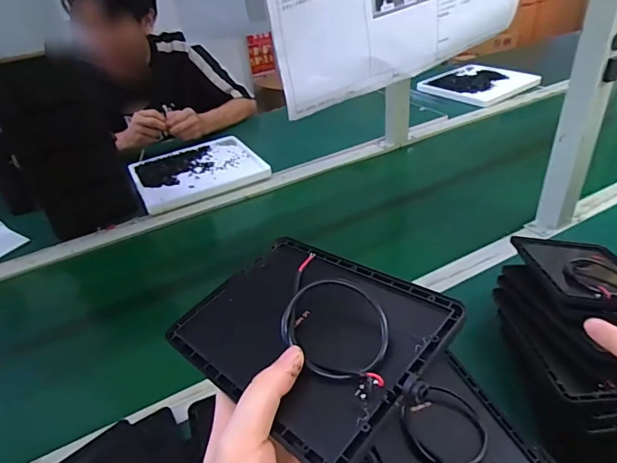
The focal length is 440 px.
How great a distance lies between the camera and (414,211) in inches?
43.24

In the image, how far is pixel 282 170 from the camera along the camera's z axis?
101.4 cm

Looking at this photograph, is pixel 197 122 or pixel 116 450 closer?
pixel 116 450

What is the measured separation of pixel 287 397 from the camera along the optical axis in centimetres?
22.7

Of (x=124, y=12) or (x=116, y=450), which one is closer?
(x=116, y=450)

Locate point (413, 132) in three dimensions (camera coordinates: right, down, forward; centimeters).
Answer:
(27.9, -26.1, 115.3)

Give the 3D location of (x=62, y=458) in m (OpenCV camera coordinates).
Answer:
(-0.266, 0.245, 0.472)

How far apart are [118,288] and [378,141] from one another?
71.0cm

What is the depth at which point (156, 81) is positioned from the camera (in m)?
1.293

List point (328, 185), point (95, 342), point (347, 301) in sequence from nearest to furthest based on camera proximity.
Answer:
point (347, 301), point (95, 342), point (328, 185)

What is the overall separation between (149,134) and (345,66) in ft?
2.750

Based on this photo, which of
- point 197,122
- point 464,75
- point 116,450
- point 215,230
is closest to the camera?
point 116,450

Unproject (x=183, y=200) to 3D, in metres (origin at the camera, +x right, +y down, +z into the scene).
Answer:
(-0.273, -0.067, 0.953)

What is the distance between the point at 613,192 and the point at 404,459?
29.42 inches

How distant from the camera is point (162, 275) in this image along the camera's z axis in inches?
32.35

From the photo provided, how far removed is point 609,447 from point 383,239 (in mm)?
712

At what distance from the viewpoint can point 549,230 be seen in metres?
0.740

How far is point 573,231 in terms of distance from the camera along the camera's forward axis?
737mm

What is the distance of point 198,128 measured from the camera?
1.214 m

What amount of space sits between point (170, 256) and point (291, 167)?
351mm

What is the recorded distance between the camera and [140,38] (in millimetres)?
1225

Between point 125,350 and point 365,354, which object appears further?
point 125,350

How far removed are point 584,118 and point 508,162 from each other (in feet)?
1.852
